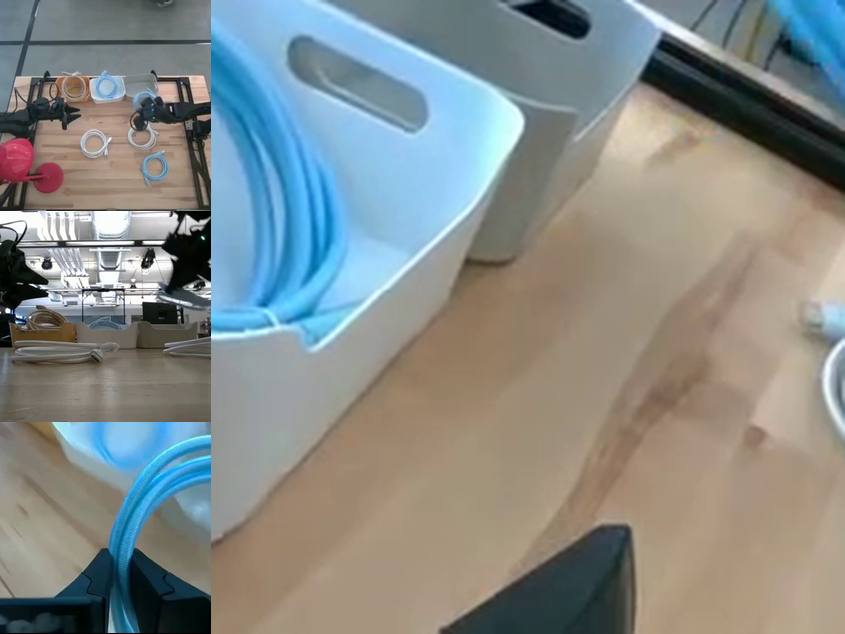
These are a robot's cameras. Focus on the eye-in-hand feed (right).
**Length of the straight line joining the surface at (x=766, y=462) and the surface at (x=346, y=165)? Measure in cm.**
19.7

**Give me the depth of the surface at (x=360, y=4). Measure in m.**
0.457

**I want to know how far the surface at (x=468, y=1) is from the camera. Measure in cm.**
52.7

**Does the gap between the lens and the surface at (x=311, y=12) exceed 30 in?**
no

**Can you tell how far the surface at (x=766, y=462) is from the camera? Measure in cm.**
36.0

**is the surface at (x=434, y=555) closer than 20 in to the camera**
yes

